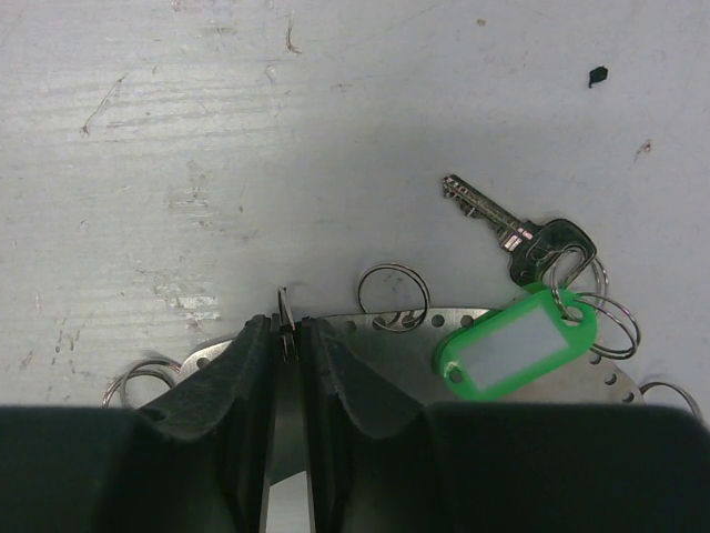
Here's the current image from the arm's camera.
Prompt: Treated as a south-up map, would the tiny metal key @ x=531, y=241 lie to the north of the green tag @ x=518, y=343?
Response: no

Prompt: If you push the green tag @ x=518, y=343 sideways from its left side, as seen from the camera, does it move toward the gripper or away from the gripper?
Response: away from the gripper

